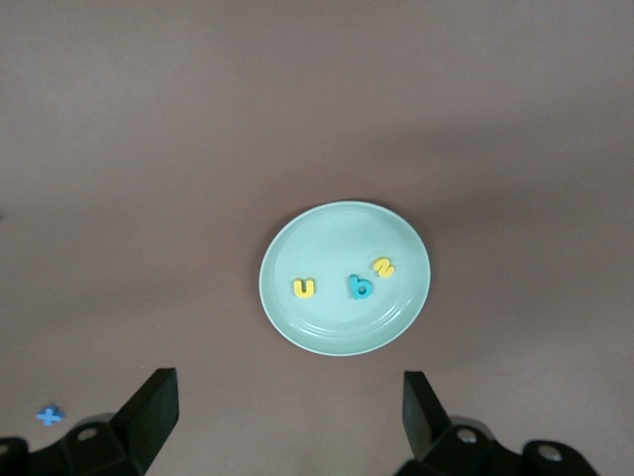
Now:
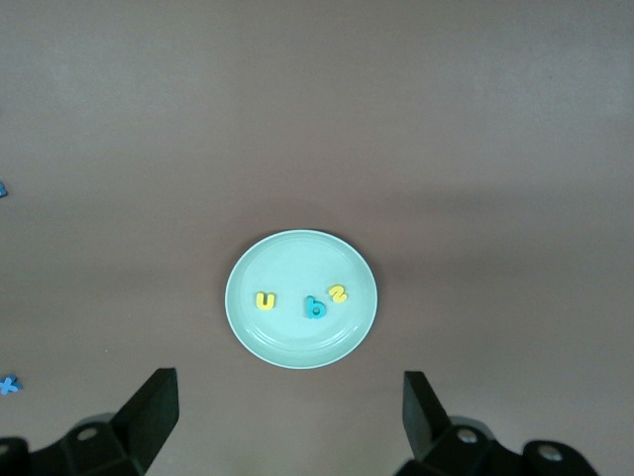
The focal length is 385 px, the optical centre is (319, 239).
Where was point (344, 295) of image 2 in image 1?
[390, 267]
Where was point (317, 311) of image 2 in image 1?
[363, 290]
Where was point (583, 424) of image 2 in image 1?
out of view
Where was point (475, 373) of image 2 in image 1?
[548, 329]
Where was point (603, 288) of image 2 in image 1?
out of view
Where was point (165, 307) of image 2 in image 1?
[196, 312]
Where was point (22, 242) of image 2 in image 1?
[28, 268]
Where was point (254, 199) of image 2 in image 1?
[272, 177]
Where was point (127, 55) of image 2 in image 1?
[95, 30]
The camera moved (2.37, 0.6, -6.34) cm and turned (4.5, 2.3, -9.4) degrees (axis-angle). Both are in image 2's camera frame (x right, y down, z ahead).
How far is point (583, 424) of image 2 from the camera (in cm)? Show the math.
Same point in image 1: out of view, so can't triangulate
Depth by eye ≈ 59.9 cm
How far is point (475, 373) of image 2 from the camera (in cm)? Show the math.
Same point in image 1: (548, 329)
Lens distortion: small
With the camera's turn undone = (548, 329) rotated by (-4.5, -2.3, 9.4) degrees = (513, 394)
Parallax in x = 513 - 475 = 38 px
Pixels from centre = 513 - 319 = 194 px
Depth = (focal length · move right - pixels from centre · move ahead) / parallax = (385 · 2.37 - 194 · (-6.34)) / 38 = (912.45 - (-1229.96)) / 38 = 2142.41 / 38 = 56.4 cm
